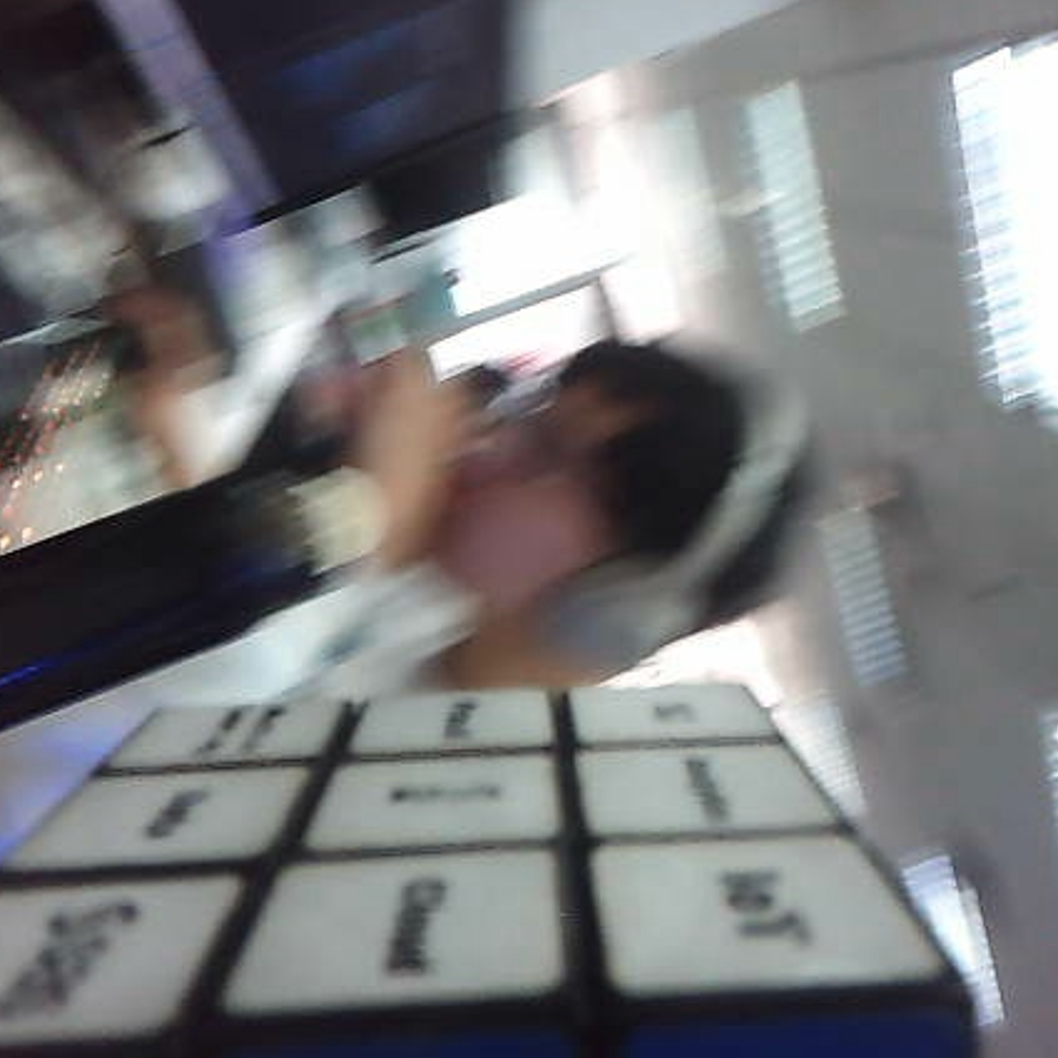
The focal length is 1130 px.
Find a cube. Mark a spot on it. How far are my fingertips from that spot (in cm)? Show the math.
Where the fingertips would meet: at (470, 944), depth ~ 9.5 cm
Cube: at (387, 967), depth ~ 6.3 cm
Forward = object depth - fingertip depth = 6.3 - 9.5 = -3.2 cm
Right of the fingertips ~ -0.1 cm
Down from the fingertips ~ -1.2 cm
Total distance = sqrt(forward**2 + right**2 + down**2) = sqrt((-3.2)**2 + (-0.1)**2 + (-1.2)**2) = 3.4 cm
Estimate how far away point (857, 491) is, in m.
5.196
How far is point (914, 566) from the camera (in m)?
4.837
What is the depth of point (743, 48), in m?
4.779
